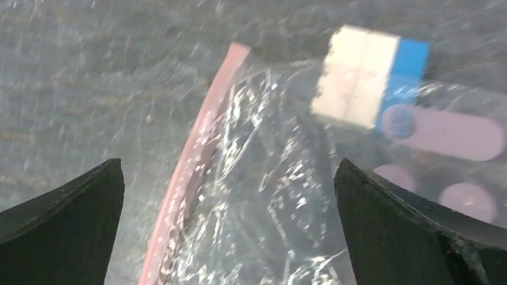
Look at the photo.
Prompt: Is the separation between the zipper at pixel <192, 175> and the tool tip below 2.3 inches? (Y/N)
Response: N.

